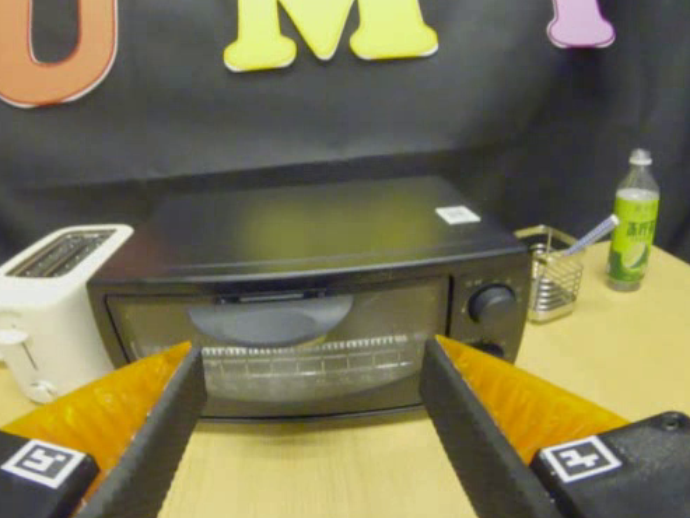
the oven seen at <311, 293> z distance from camera:
30.1 centimeters.
farther one between the white toaster seen at <45, 307> and the green bottle seen at <634, 223>:
The green bottle.
distance between the white toaster seen at <45, 307> and the oven seen at <311, 293>:
22.6 centimeters.
